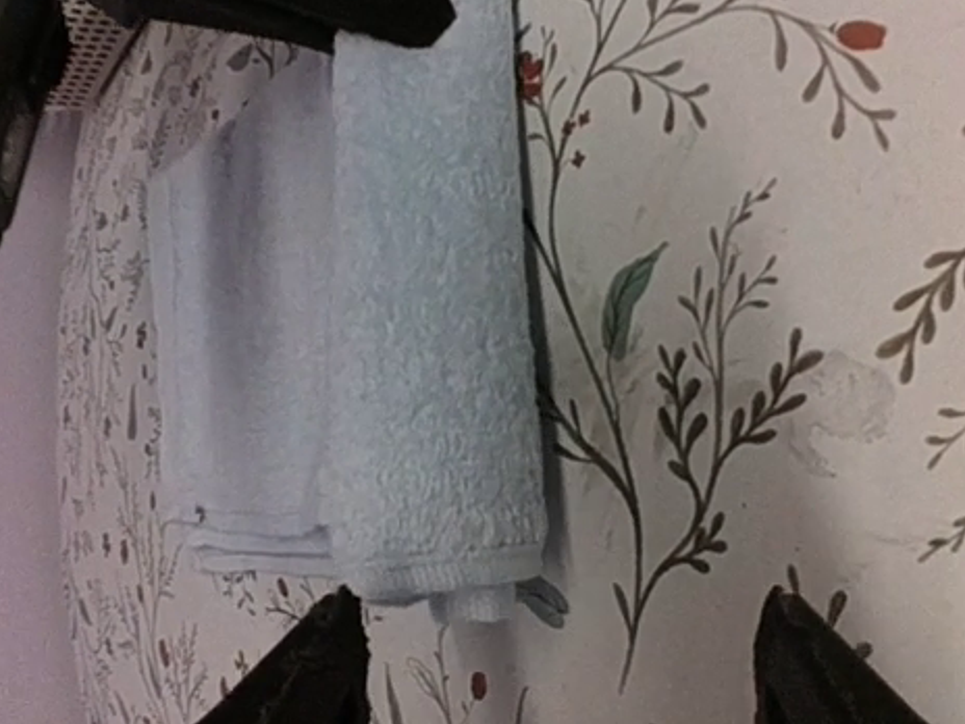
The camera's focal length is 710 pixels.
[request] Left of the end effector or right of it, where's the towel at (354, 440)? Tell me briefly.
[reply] The towel at (354, 440) is positioned to the gripper's left.
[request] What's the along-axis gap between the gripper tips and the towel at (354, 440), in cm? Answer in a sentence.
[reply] In the gripper's forward direction, the gap from the tips to the towel at (354, 440) measures 4.4 centimeters.
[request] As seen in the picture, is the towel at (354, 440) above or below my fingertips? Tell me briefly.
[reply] In the picture, the towel at (354, 440) is above the fingertips.
